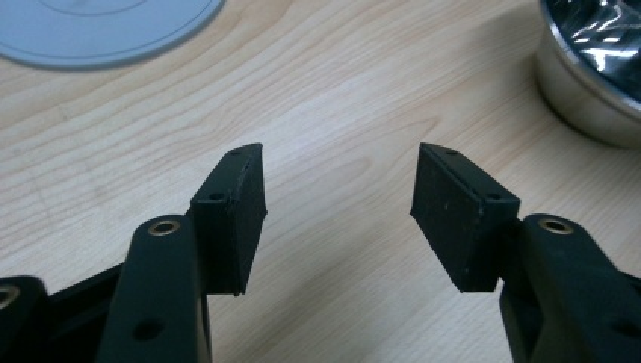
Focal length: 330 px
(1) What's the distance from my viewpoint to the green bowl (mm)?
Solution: no green bowl in this image
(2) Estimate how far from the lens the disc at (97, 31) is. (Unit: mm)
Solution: about 187 millimeters
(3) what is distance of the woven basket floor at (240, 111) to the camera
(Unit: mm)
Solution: not found
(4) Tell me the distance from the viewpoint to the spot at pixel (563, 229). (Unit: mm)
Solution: about 72 millimeters
